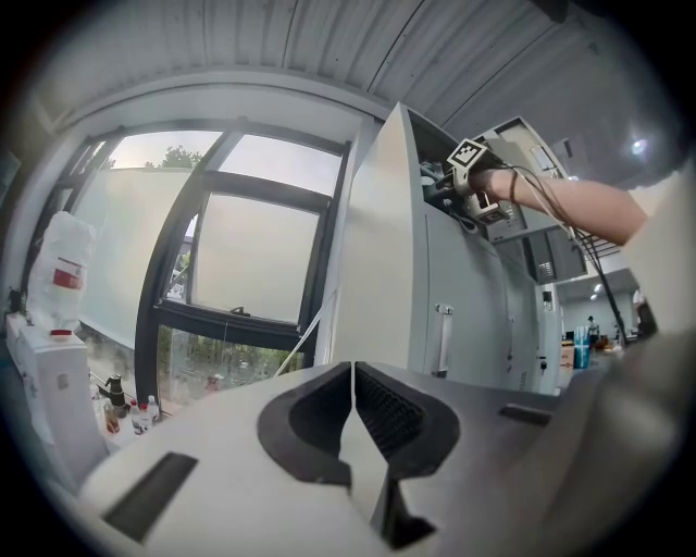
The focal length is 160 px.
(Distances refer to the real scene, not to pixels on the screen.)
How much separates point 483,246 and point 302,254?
961 mm

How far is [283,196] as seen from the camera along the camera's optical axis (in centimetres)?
94.8

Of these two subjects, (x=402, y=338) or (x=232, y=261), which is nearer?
(x=402, y=338)

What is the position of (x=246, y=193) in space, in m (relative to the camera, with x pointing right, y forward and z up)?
(-0.671, 0.888, 0.556)

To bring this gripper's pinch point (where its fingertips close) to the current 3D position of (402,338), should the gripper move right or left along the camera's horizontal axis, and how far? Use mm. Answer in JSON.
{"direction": "right", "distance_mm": 61}

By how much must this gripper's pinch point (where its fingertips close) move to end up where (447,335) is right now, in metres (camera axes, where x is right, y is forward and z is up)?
(0.135, 0.104, -0.030)

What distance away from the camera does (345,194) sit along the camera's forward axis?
839 mm

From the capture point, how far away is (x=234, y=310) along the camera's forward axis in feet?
2.922

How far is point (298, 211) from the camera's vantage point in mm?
1053

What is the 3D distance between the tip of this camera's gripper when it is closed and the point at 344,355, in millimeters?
315

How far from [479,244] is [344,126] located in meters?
1.385

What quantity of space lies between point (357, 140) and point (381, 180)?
0.801 meters

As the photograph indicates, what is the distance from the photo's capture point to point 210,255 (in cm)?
85.3

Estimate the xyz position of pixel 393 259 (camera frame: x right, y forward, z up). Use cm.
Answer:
(7.2, 26.6, 3.2)

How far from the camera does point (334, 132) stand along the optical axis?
1082 millimetres

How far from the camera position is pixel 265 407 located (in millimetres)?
51

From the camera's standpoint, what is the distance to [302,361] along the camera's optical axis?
2.594 ft

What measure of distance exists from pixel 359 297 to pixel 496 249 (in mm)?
374

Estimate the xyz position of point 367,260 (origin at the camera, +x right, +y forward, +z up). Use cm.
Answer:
(3.9, 37.7, 4.2)

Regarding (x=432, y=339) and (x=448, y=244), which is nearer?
(x=432, y=339)

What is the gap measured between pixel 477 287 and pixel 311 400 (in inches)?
13.06

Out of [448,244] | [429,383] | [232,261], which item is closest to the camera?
[429,383]

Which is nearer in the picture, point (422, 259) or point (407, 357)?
point (407, 357)

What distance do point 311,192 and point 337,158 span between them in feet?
1.740

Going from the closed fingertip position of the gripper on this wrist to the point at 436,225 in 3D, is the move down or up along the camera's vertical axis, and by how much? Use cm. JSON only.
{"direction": "up", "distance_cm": 14.4}

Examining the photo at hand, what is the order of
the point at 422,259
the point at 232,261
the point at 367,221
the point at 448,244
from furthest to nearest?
1. the point at 232,261
2. the point at 367,221
3. the point at 448,244
4. the point at 422,259

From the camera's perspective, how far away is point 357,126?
101.2 cm
